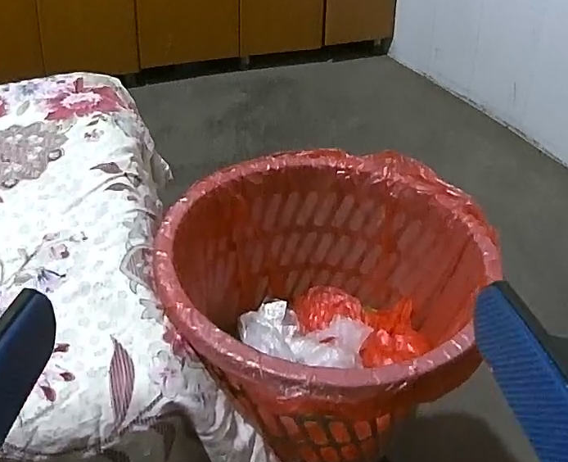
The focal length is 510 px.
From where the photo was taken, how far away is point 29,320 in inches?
3.89

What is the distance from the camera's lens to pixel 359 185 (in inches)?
20.04

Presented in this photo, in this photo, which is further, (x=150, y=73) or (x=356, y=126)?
(x=150, y=73)

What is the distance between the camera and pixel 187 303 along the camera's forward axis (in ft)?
1.124

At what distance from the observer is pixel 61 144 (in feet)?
1.707

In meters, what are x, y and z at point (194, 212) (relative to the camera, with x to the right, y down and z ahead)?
(-0.079, -0.016, 0.442)

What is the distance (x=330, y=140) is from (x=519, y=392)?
1.553 meters

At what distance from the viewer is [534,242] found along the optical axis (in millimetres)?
1186

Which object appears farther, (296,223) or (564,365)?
(296,223)

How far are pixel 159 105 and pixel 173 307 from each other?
1567mm

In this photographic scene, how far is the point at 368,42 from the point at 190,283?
211.4 centimetres

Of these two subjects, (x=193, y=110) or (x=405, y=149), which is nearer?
(x=405, y=149)

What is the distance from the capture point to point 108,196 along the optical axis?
0.442 metres

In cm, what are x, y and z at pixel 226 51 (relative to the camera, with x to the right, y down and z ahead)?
(-23.5, -72.8, 195.5)

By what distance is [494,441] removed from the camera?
751 millimetres

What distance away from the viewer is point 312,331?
20.32 inches

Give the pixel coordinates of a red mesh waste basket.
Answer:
[324,259]

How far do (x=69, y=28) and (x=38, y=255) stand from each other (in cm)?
159.8
